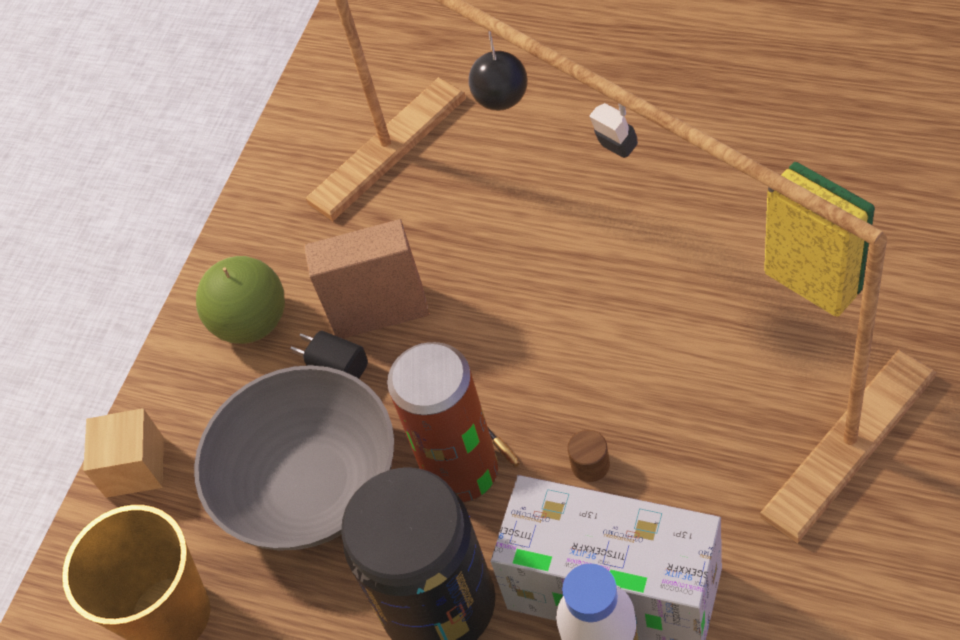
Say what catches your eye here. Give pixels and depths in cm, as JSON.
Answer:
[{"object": "box", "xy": [616, 538], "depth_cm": 86.3}, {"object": "cylinder", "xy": [588, 455], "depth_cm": 95.7}]

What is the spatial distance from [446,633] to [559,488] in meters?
0.116

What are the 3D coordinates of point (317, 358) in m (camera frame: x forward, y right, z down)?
(1.035, -0.119, 0.028)

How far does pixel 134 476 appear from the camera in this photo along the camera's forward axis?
1.007m

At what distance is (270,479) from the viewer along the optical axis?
1011 mm

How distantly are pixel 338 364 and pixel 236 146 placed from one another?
1.216 metres

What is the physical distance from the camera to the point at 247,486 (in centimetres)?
100.5

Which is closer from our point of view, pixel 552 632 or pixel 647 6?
pixel 552 632

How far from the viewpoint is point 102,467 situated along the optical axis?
3.253 feet

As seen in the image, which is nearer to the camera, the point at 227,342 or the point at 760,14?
the point at 227,342

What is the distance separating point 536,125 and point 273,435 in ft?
1.124

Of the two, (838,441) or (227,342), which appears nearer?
(838,441)

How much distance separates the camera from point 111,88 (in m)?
2.286

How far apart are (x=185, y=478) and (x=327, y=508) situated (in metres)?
0.115

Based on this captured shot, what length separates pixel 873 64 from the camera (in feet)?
3.749

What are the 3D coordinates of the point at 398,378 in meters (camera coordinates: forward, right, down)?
(0.886, -0.051, 0.037)

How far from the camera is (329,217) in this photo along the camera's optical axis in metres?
1.135

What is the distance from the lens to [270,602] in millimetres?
962
